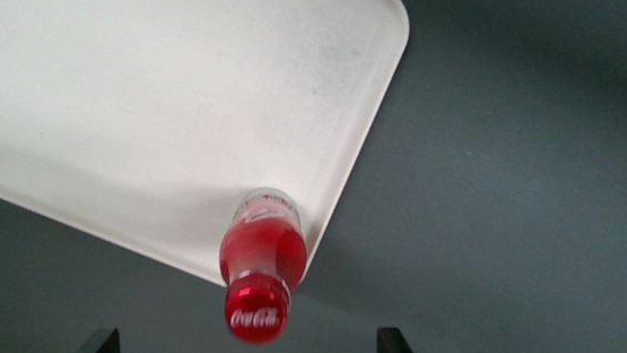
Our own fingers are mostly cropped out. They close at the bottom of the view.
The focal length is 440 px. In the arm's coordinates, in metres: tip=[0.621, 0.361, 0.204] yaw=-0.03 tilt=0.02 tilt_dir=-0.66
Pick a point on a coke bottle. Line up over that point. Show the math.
Coke bottle: at (259, 277)
Going straight down, the gripper lands at: (248, 287)
Offset right in the image ≈ 0.005 m
Offset up in the image ≈ 0.002 m
Image right, in the arm's axes = (cos(yaw), sin(yaw)) = (cos(-0.03), sin(-0.03)) = (1.000, -0.030)
Image up, in the arm's axes = (-sin(yaw), cos(yaw)) = (0.030, 1.000)
Move = offset right × image right + offset up × image up = 0.005 × (1.000, -0.030) + 0.002 × (0.030, 1.000) = (0.005, 0.002) m
Goal = tip + move = (0.621, 0.361) + (0.005, 0.002) = (0.626, 0.363) m
Length of the move = √(0.005² + 0.002²) = 0.005 m
Lined up already (within 0.02 m)? 0.005 < 0.02, so yes
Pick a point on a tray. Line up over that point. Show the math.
Tray: at (73, 62)
Going straight down, the gripper lands at: (248, 287)
Offset right in the image ≈ -0.141 m
Offset up in the image ≈ 0.127 m
Image right, in the arm's axes = (cos(yaw), sin(yaw)) = (cos(-0.03), sin(-0.03)) = (1.000, -0.030)
Image up, in the arm's axes = (-sin(yaw), cos(yaw)) = (0.030, 1.000)
Move = offset right × image right + offset up × image up = -0.141 × (1.000, -0.030) + 0.127 × (0.030, 1.000) = (-0.137, 0.131) m
Goal = tip + move = (0.621, 0.361) + (-0.137, 0.131) = (0.484, 0.492) m
Length of the move = √((-0.137)² + 0.131²) = 0.190 m
Lined up already (within 0.02 m)? 0.190 ≥ 0.02, so no
